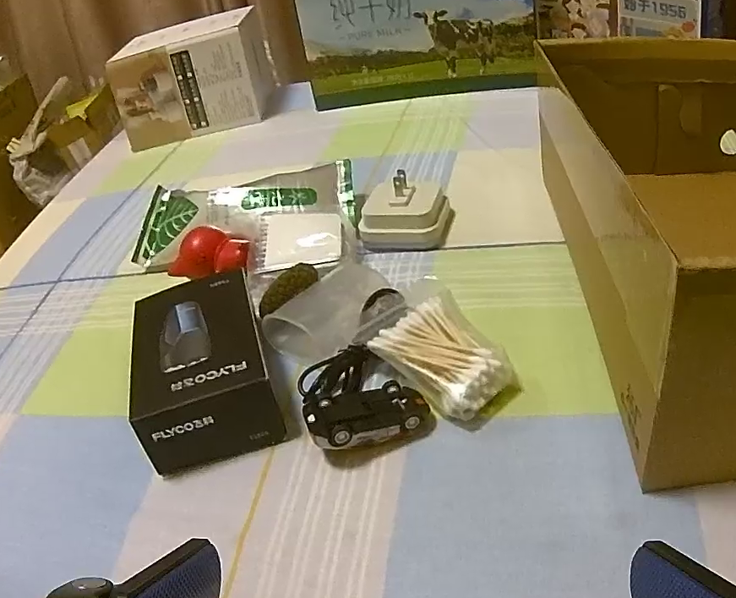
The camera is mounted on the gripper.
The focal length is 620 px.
1. Compare point (x=261, y=381) with point (x=381, y=14): which one is closer to the camera?
point (x=261, y=381)
2. How far away from the viewer does point (x=645, y=494) sit? Use meters. Leave out the unit.
0.273
3. Between point (x=381, y=14) and point (x=645, y=494), what's the distance? Use meters. Leave out the unit.
0.604
4. For this image, is point (x=546, y=549) less than 0.1 meters away from the camera?
Nope
5. Need to know if point (x=0, y=337) is further from the camera than point (x=53, y=584).
Yep
6. How far away from the viewer does point (x=188, y=117) sit? Use meters. Leave out the unit.
0.760
